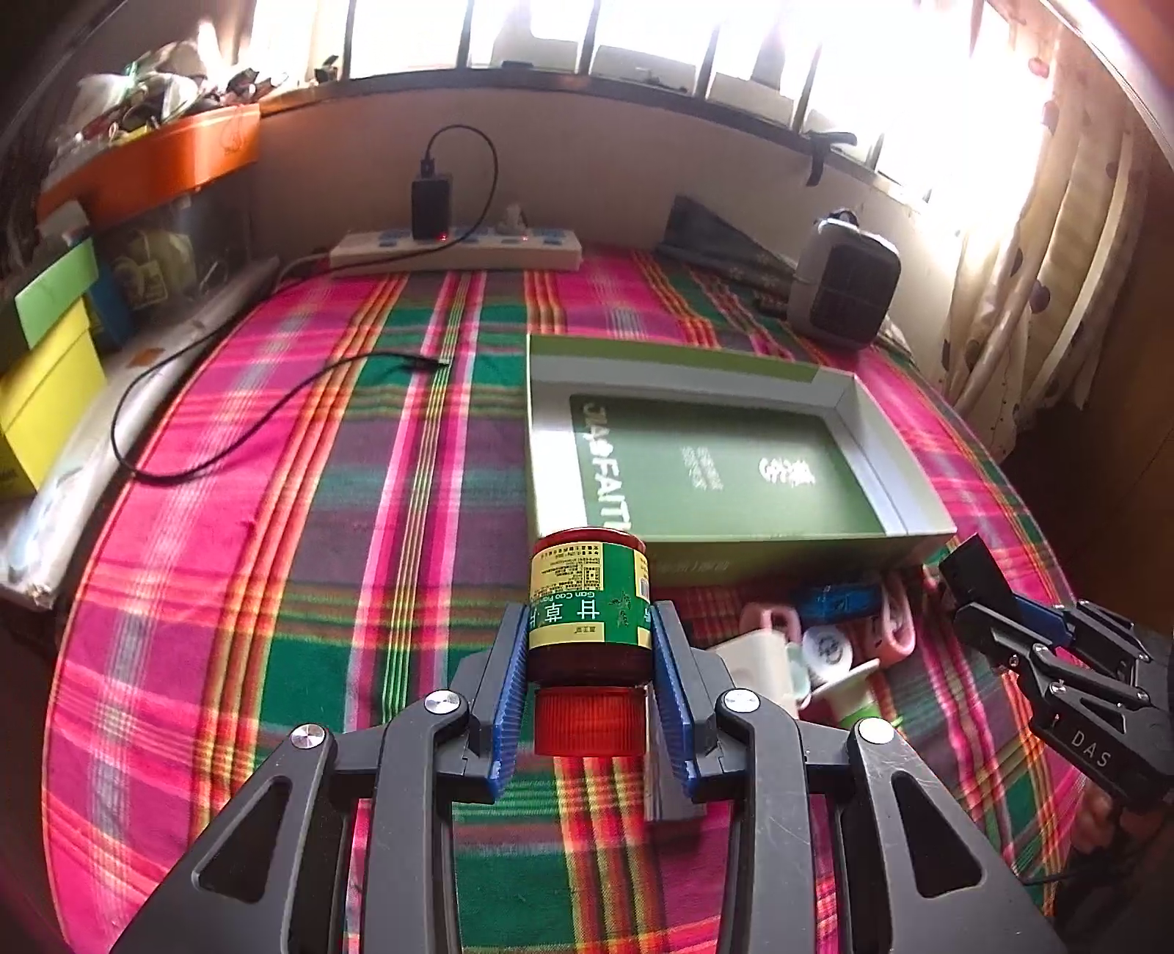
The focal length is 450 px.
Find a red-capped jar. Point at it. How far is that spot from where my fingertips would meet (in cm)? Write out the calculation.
Where the fingertips would meet: at (585, 616), depth ≈ 13.1 cm
Red-capped jar: at (588, 660), depth ≈ 9.6 cm
Ahead = object depth - fingertip depth = 9.6 - 13.1 = -3.5 cm
Right of the fingertips ≈ 0.1 cm
Down from the fingertips ≈ 0.1 cm
Distance = √(ahead² + right² + down²) = √((-3.5)² + 0.1² + 0.1²) = 3.5 cm
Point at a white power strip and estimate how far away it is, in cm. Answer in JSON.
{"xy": [552, 249], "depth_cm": 39.4}
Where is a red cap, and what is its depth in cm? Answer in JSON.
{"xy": [577, 720], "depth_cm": 9.2}
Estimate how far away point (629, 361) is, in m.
0.27
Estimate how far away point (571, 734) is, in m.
0.09
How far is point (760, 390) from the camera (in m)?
0.29
